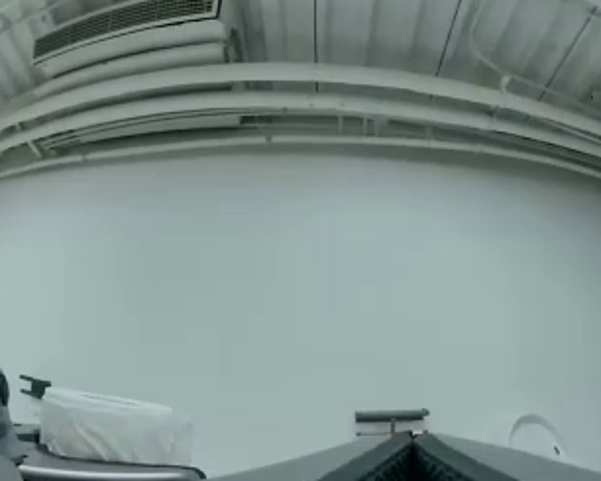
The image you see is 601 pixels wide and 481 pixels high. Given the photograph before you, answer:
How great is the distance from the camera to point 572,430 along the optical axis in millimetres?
819

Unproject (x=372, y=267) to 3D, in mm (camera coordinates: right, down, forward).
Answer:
(350, 134, 1451)

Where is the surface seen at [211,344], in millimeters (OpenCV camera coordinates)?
(-435, 468, 1394)

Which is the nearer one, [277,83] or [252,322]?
[252,322]

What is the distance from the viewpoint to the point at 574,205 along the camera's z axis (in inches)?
57.53

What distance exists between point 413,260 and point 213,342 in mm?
1059

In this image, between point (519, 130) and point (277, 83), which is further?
point (277, 83)

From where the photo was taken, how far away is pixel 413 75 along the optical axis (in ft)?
4.496

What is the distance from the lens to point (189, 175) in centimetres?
196.4

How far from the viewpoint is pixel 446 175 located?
1.699m

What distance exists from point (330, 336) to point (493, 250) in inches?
39.86

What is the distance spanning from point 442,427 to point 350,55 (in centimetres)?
205.3

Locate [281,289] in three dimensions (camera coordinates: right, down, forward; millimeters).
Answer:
(-95, 235, 1472)

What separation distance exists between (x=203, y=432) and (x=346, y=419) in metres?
0.642

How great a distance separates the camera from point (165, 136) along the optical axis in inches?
81.83

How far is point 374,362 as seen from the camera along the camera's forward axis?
1.215 meters

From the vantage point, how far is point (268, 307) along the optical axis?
4.716ft

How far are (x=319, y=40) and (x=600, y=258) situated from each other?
2.215 meters

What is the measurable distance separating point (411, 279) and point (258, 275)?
76.5 cm

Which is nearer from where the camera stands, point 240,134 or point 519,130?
point 519,130

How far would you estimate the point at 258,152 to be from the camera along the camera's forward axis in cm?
197.8
